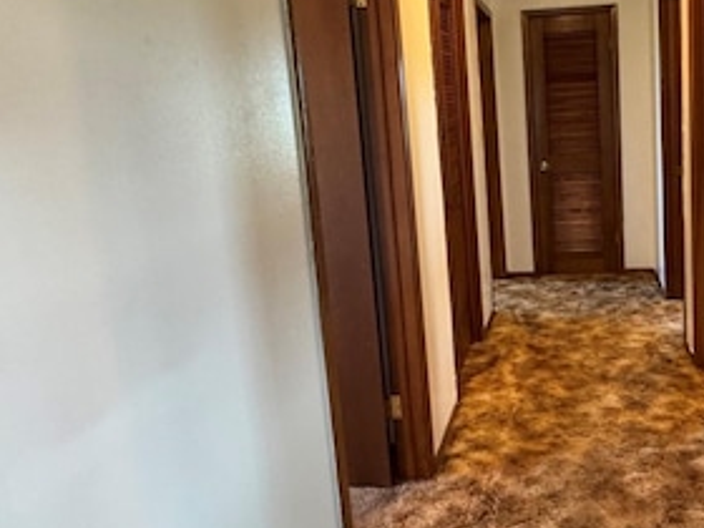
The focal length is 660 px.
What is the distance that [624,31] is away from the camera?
14.0 feet

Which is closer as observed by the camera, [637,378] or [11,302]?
[11,302]

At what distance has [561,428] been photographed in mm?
2747

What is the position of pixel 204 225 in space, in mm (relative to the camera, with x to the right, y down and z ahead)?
(-222, -72, 1193)

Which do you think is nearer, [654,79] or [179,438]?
[179,438]

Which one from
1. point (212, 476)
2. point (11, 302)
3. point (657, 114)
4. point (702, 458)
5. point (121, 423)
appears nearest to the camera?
point (11, 302)

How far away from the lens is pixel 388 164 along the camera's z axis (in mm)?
2295

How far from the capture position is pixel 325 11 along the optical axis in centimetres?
224

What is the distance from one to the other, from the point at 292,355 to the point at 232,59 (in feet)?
2.04

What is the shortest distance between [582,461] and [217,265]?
1833 millimetres

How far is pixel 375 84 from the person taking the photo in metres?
2.24

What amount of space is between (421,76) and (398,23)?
44cm

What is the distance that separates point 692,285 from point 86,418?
2.88m

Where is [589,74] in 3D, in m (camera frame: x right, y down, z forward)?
(1.75, -1.40, 4.49)

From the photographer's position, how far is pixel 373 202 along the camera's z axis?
2.34 m

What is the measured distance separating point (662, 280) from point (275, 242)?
3.57 meters

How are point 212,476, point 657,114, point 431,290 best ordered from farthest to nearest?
point 657,114 → point 431,290 → point 212,476

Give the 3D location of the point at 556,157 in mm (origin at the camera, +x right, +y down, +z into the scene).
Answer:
(1560, -808, 4718)

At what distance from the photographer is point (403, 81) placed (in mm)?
2374

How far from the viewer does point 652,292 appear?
423cm

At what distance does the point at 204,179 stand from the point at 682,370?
8.94 feet

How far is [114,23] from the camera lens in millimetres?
989

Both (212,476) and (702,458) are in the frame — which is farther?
(702,458)
